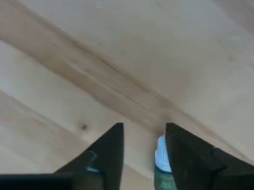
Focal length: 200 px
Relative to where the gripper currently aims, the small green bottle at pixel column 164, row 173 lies 10 mm right and 28 mm down.
